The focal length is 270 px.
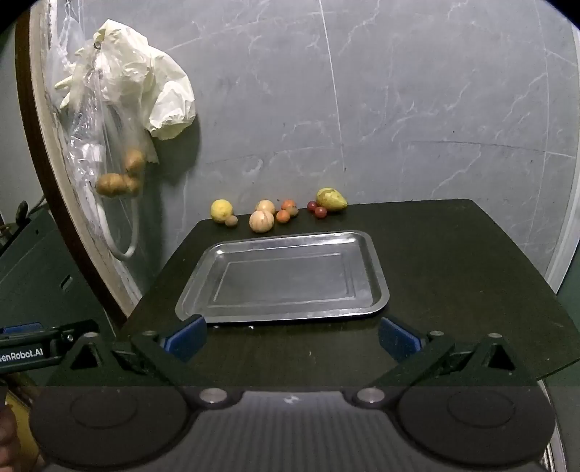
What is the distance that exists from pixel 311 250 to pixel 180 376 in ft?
1.22

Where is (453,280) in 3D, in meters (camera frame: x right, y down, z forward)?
(0.212, 0.038, 0.302)

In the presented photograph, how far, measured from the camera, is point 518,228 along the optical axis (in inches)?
19.30

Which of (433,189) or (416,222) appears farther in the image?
(433,189)

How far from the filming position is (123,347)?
76mm

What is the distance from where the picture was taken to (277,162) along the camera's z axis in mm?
557

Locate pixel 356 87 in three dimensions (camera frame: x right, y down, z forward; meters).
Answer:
(0.125, -0.319, 0.438)

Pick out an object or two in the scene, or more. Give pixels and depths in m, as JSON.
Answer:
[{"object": "steel tray", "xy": [377, 287], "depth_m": 0.321}, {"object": "yellow-green pear", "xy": [331, 199], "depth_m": 0.521}, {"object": "round yellow fruit", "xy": [221, 210], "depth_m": 0.578}, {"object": "grey marbled wall", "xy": [417, 91], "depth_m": 0.412}]

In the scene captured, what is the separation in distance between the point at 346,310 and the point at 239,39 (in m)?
0.55

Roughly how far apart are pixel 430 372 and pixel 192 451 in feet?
0.22

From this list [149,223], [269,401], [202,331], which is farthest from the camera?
[149,223]

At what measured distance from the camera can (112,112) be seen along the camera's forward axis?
1.343 feet

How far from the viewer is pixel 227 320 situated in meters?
0.32

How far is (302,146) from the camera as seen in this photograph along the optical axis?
52.8cm

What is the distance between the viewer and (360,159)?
51.7cm

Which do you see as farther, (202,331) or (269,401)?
(202,331)

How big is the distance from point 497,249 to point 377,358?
0.28m

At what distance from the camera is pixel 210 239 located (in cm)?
53.4
